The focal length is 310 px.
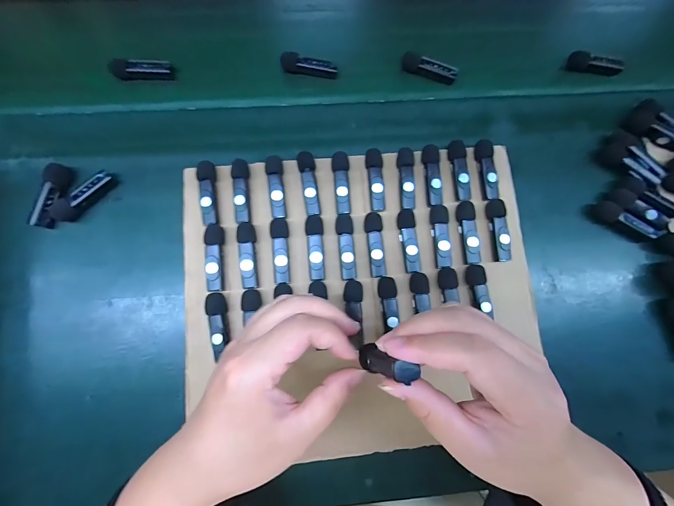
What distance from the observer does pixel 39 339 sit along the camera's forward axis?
0.301m

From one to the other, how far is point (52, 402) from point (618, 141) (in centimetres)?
63.9

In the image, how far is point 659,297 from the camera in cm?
33.1

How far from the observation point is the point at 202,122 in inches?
13.94

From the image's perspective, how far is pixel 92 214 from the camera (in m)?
0.318

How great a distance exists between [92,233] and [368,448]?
34.7 cm

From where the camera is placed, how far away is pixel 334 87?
367mm

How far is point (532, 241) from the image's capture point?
327 millimetres

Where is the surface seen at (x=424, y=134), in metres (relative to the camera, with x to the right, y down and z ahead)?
(0.096, -0.130, 0.340)

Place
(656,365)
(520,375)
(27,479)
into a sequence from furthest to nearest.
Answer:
(656,365), (27,479), (520,375)

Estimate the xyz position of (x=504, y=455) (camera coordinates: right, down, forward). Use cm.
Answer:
(8.6, 10.4, 15.9)

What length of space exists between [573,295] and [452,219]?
0.151 metres

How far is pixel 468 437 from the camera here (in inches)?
6.33

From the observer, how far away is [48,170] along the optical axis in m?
0.307

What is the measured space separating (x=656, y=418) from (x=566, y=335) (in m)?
0.115

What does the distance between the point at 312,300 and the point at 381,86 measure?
0.285 meters

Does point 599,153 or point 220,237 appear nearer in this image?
point 220,237

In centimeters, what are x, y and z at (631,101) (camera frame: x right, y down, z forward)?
(33.8, -17.4, 35.7)

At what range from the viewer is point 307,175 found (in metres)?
0.318

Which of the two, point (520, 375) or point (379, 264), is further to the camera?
point (379, 264)

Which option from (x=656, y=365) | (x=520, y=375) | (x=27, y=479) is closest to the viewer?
(x=520, y=375)

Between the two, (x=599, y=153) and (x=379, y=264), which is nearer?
(x=379, y=264)

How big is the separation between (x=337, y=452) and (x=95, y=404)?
232 millimetres
